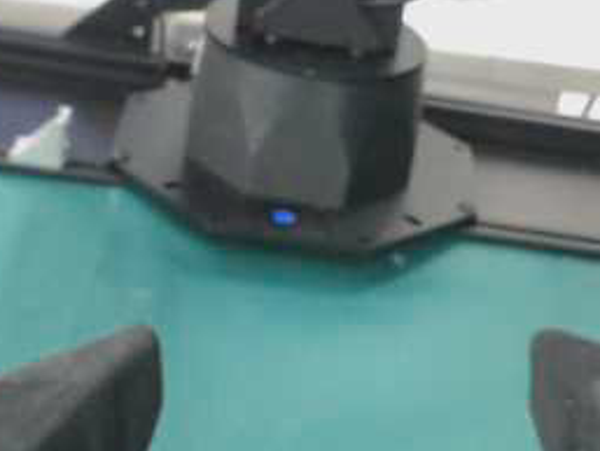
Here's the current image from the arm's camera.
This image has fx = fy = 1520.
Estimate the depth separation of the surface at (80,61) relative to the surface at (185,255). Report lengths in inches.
The surface at (80,61) is 8.0 inches farther back.

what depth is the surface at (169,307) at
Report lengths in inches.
About 31.7 inches from the camera.

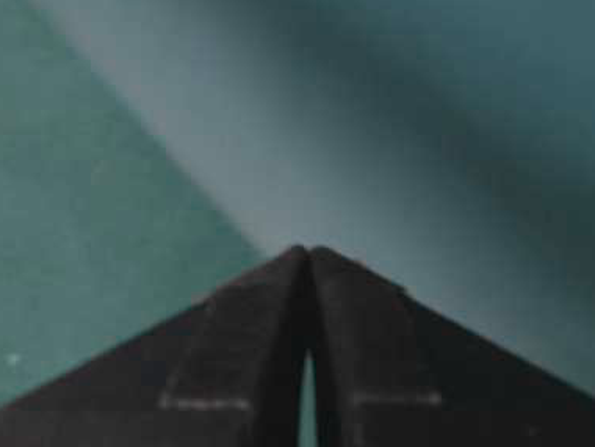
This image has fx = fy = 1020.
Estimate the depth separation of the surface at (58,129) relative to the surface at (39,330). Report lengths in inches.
The surface at (58,129) is 1.9 inches farther back.

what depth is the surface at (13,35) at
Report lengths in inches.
About 14.4 inches from the camera.

